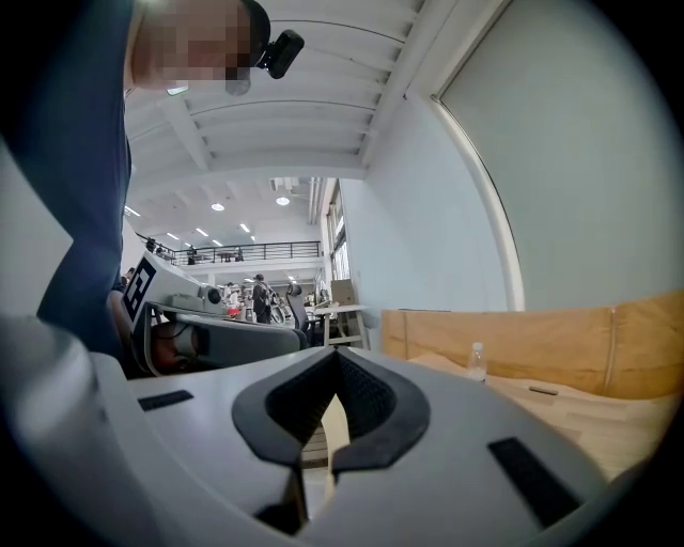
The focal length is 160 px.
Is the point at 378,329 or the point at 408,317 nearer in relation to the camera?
the point at 408,317

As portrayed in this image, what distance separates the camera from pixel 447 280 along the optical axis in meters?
0.89

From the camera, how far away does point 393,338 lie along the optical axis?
55.55 inches

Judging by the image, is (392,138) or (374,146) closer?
(392,138)

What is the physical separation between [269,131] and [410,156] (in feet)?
4.97

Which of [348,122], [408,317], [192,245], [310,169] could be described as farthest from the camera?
[192,245]

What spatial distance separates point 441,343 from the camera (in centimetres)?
85.7

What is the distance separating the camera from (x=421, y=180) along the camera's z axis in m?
1.01

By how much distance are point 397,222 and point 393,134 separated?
2.892ft

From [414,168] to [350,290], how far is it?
207.3cm

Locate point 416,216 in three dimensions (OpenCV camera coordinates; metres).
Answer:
(0.577, -0.412, 1.135)

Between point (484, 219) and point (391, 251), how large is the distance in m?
0.97

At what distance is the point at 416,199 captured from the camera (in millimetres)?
1105

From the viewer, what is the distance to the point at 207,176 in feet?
4.87

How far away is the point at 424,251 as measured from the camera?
108.0cm

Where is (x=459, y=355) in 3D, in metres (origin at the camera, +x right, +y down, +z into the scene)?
(0.657, 0.472, 0.719)

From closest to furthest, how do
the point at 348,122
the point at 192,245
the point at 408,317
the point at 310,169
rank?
1. the point at 408,317
2. the point at 348,122
3. the point at 310,169
4. the point at 192,245

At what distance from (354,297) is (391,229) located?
1.55 m

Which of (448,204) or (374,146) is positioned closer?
(448,204)

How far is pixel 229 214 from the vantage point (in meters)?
5.75

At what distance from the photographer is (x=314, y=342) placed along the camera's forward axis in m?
2.02

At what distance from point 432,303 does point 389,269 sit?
665mm

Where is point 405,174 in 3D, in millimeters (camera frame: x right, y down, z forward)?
(545, -802, 1189)
